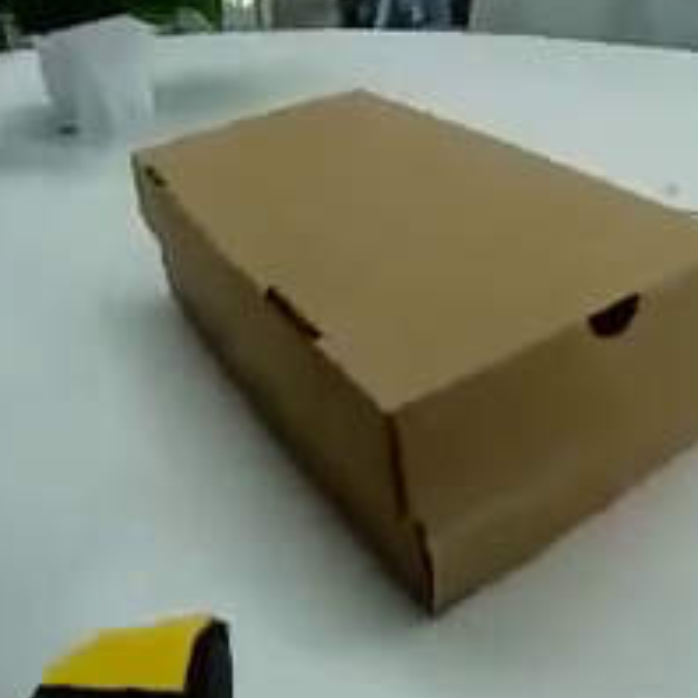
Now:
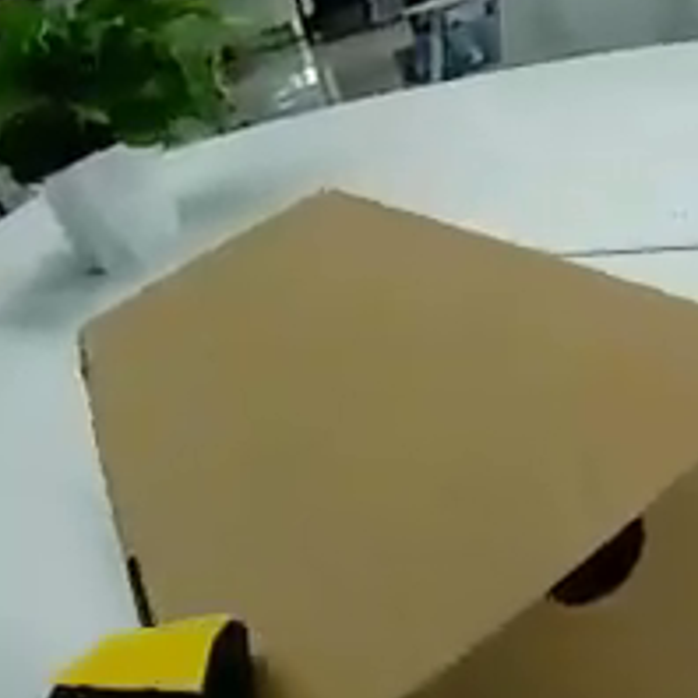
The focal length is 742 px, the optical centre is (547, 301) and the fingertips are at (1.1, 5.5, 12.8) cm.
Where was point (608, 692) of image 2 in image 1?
[582, 429]
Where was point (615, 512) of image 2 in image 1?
[618, 293]
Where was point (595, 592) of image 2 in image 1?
[609, 331]
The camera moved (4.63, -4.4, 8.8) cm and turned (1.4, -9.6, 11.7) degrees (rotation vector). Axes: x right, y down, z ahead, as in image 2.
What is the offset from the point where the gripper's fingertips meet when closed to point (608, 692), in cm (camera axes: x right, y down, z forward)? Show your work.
Same point in image 1: (582, 429)
Lens distortion: too large to triangulate
Estimated depth ≈ 13.9 cm
Right of the camera ≈ 1.3 cm
Down from the camera ≈ 8.2 cm
Offset = (right, down, depth) - fingertips = (1.3, 8.2, 13.9) - (1.1, 5.5, 12.8) = (0.2, 2.7, 1.1) cm
Would closing now pinch that exact spot? no
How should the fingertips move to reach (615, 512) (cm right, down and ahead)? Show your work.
Same point in image 1: (618, 293)
Lens distortion: small
Corrected for the turn = (618, 293) rotated by (-1.4, 9.6, -11.7) degrees = (744, 283)
Shift in y = 283 - 512 = -229 px
Pixels from centre = 283 - 301 = -18 px
Depth = (focal length * move down - pixels from centre * move ahead) / shift = (742 * (-4.4) - (-18) * 8.8) / (-229) = (-3264.8 - (-158.4)) / (-229) = -3106.4 / (-229) = 13.6 cm
Right of the camera ≈ 1.3 cm
Down from the camera ≈ 4.0 cm
Offset = (right, down, depth) - fingertips = (1.3, 4.0, 13.6) - (1.1, 5.5, 12.8) = (0.2, -1.5, 0.8) cm
Would closing now pinch that exact spot? maybe
